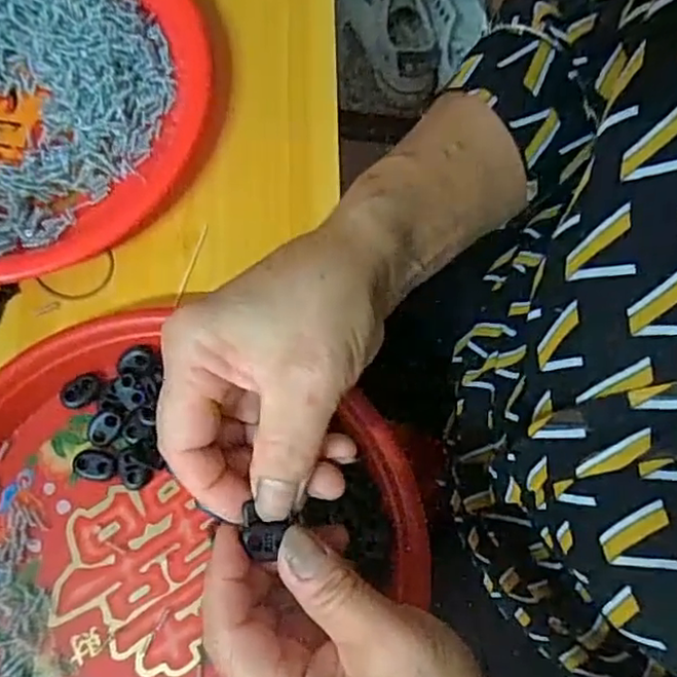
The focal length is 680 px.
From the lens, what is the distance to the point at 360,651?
0.711 feet

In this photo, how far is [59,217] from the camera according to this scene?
1.211ft

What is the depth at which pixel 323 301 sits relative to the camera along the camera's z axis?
227 mm

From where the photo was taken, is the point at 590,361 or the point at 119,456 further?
the point at 119,456

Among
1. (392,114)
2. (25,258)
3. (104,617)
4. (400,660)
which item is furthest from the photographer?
(392,114)

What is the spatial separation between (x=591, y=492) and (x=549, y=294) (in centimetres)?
7.4

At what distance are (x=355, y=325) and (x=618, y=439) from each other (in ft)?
0.312

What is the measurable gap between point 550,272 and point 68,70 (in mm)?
285

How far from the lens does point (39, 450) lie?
332 millimetres

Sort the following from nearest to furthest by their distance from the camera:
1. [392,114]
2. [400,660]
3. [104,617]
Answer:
1. [400,660]
2. [104,617]
3. [392,114]

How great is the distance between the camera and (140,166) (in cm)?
38.3

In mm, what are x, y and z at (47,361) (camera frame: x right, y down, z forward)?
(-142, 12, 327)

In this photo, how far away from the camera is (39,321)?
35.8 centimetres

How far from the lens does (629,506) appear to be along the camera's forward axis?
0.221 m

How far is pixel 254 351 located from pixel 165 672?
177mm

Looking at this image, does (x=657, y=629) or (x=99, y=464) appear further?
(x=99, y=464)

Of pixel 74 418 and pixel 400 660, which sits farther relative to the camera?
pixel 74 418

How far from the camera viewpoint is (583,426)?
235mm

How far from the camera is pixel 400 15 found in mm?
942

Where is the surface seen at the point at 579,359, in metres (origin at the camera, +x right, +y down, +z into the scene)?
(0.084, 0.008, 0.241)

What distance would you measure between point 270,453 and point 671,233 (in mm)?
145

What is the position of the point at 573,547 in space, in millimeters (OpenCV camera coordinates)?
(86, 77, 244)

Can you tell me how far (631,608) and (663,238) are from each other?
0.394 ft
